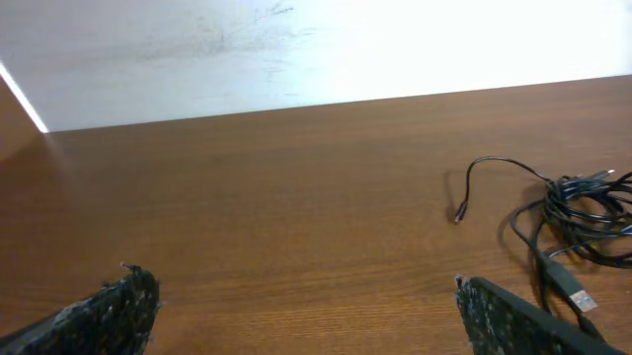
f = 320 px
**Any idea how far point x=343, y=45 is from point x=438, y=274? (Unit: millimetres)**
Close to 424 millimetres.

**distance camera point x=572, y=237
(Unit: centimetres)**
29.9 centimetres.

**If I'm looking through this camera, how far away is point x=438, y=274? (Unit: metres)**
Estimated at 0.284 metres.

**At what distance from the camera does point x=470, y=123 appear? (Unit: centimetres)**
The depth is 49.8 centimetres.

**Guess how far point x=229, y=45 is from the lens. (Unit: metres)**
The depth is 0.557 metres.

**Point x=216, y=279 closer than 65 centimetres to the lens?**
Yes

